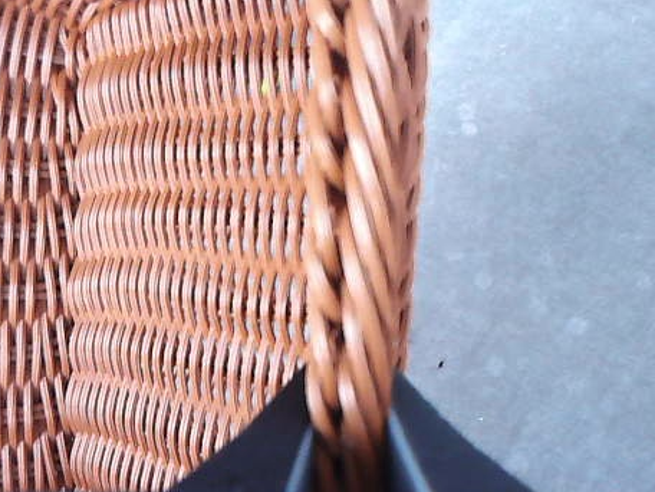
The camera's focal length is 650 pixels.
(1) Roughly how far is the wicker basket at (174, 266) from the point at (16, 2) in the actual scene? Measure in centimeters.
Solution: It comes to 10.8 cm.
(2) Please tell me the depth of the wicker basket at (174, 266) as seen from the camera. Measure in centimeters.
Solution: Estimated at 20.3 cm.
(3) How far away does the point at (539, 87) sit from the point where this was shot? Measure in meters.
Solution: 0.434 m.
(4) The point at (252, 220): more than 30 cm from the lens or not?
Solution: No.
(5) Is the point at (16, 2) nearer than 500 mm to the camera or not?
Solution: Yes.
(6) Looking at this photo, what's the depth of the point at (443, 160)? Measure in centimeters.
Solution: I'd estimate 43.6 cm.
